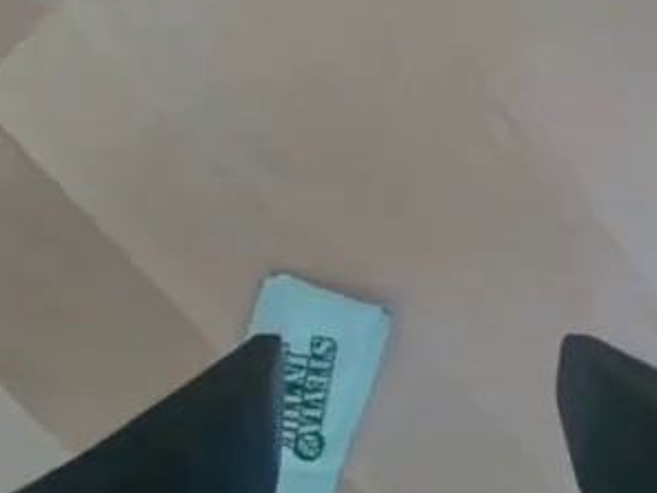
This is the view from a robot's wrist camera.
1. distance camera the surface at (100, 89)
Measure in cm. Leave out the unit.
17.1
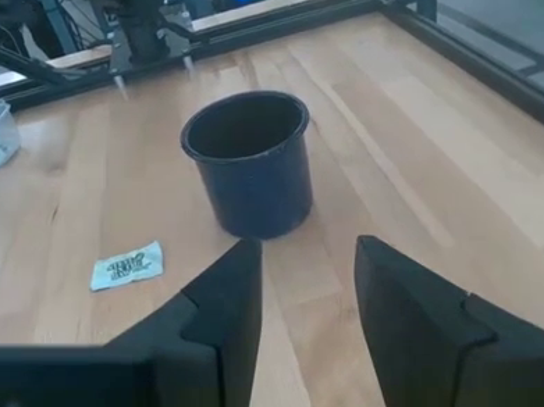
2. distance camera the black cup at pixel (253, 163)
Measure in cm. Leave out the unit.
31.9
